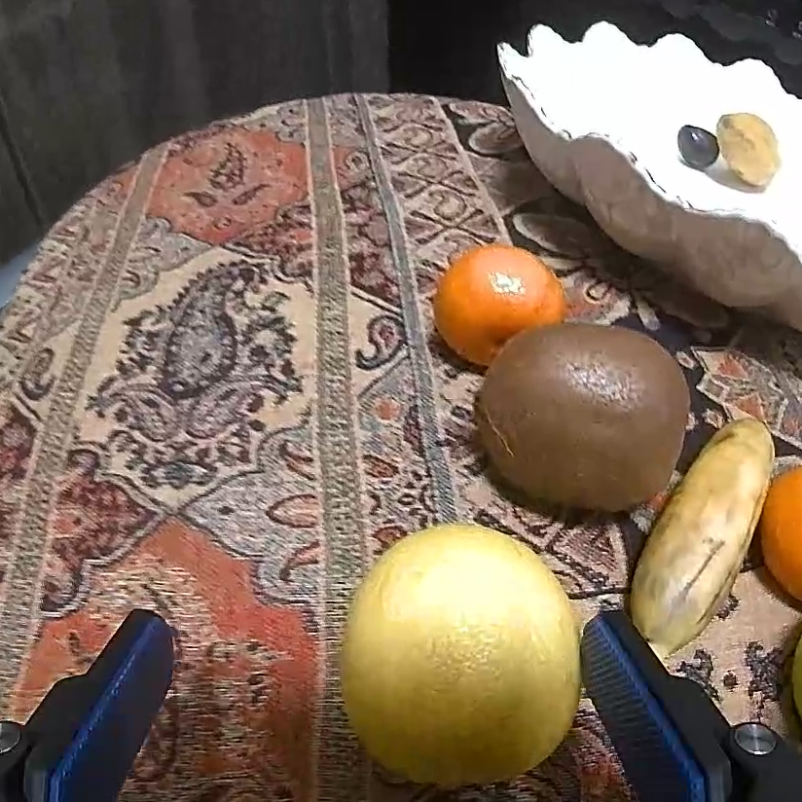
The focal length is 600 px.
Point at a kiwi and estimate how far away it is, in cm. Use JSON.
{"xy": [580, 408], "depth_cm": 15.0}
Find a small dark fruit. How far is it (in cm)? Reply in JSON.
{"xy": [700, 149], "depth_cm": 29.1}
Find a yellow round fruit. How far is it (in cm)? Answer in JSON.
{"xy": [461, 632], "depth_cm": 11.1}
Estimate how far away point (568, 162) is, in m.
0.22
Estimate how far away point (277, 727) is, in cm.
14.2
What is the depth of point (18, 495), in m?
0.18
